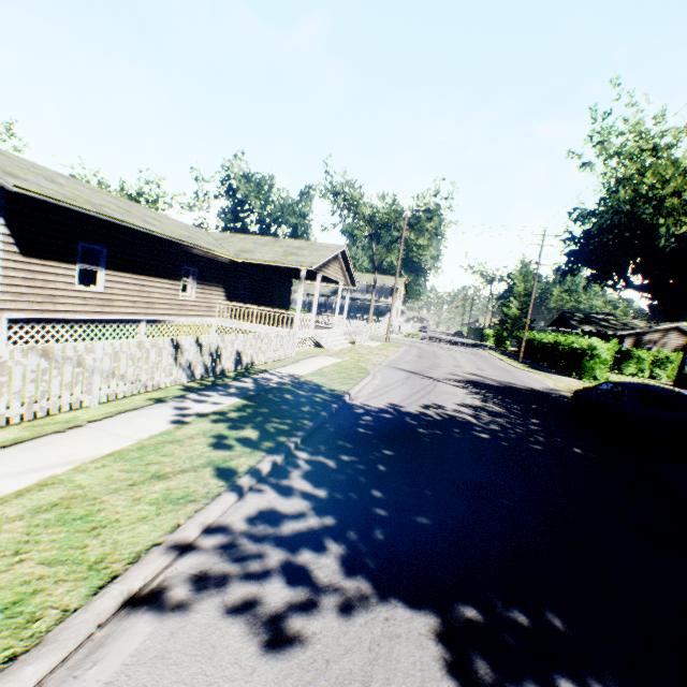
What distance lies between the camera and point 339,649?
266cm

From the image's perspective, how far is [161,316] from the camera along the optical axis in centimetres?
1562

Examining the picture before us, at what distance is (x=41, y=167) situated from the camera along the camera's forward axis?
13930 millimetres

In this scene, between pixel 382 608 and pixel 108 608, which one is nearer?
pixel 108 608

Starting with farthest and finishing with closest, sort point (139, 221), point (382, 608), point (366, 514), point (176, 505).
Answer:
point (139, 221) > point (366, 514) > point (176, 505) > point (382, 608)

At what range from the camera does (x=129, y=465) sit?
15.3ft

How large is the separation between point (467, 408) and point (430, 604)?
864 centimetres

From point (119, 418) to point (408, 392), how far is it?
8905 mm

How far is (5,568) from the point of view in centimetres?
283

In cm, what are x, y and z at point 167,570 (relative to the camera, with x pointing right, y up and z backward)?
(-163, -211, -319)

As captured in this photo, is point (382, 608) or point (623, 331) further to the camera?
point (623, 331)

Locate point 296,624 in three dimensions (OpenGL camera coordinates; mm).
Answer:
(-384, -2311, -2828)

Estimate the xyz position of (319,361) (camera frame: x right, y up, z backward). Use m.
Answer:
(-1.11, -0.81, -15.77)

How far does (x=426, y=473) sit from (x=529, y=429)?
17.6 ft

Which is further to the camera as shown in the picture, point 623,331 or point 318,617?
point 623,331

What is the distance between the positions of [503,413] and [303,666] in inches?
405

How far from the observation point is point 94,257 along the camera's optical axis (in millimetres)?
21344

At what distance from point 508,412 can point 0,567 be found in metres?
12.0

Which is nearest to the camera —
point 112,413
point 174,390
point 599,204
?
point 112,413

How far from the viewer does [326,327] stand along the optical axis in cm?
2677

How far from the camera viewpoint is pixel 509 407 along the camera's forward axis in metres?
12.3

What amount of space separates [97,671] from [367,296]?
62645mm

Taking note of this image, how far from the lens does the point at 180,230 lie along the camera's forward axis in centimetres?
1758
